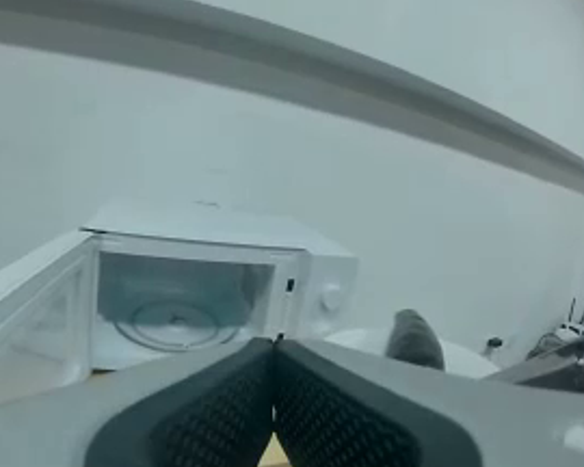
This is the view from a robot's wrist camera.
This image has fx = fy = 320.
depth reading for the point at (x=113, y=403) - 2.8 inches
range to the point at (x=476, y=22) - 38.3 inches
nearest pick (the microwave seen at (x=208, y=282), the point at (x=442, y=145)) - the microwave seen at (x=208, y=282)
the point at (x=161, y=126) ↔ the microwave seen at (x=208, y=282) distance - 17.2 inches
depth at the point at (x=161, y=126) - 31.9 inches
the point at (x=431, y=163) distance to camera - 47.6 inches
